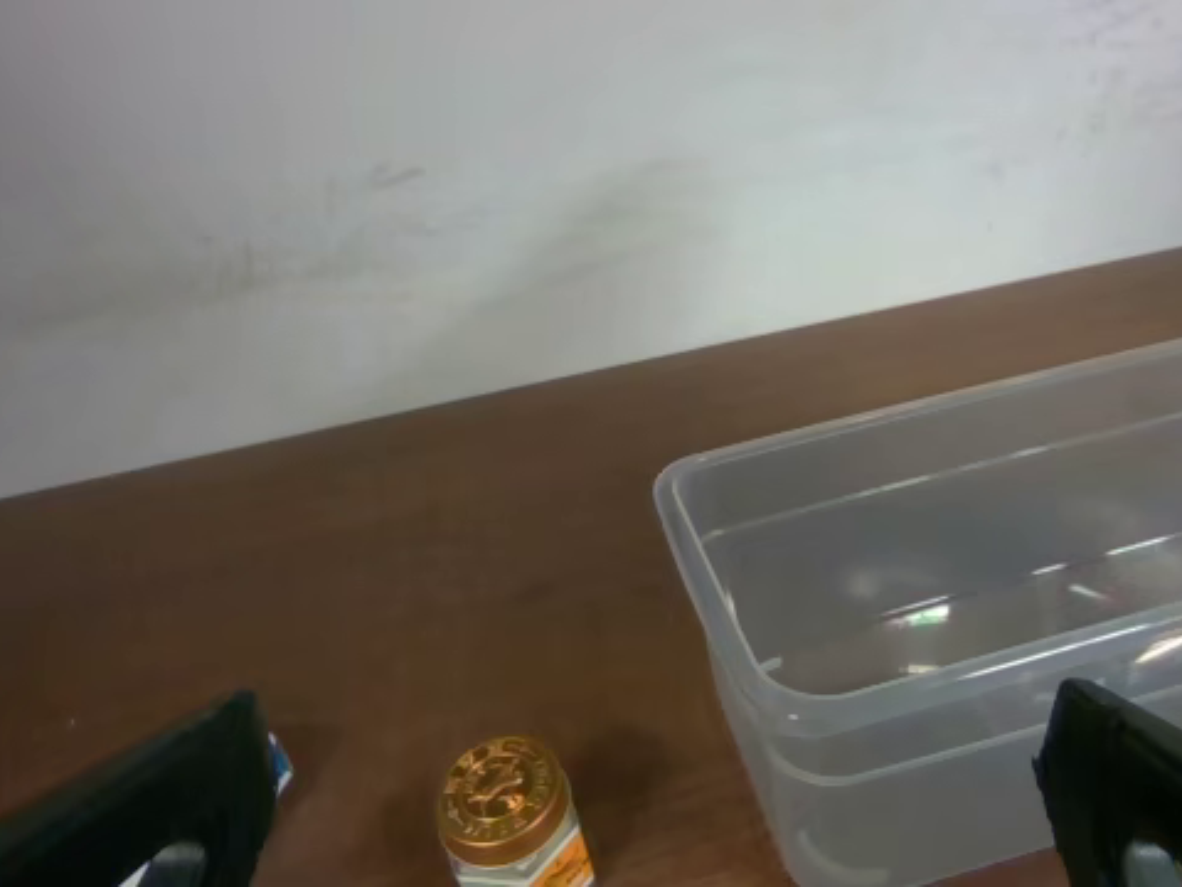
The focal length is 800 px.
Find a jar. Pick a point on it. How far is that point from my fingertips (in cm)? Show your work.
Where the fingertips would meet: at (657, 729), depth: about 9.5 cm
Jar: at (510, 838), depth: about 22.7 cm
Ahead = object depth - fingertip depth = 22.7 - 9.5 = 13.2 cm
Right of the fingertips: about -4.3 cm
Down from the fingertips: about 7.8 cm
Distance = sqrt(ahead^2 + right^2 + down^2) = sqrt(13.2^2 + (-4.3)^2 + 7.8^2) = 15.9 cm
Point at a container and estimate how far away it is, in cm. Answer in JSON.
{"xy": [1146, 521], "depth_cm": 35.7}
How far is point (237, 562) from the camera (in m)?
0.46
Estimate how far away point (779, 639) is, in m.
0.34
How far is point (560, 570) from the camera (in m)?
0.41
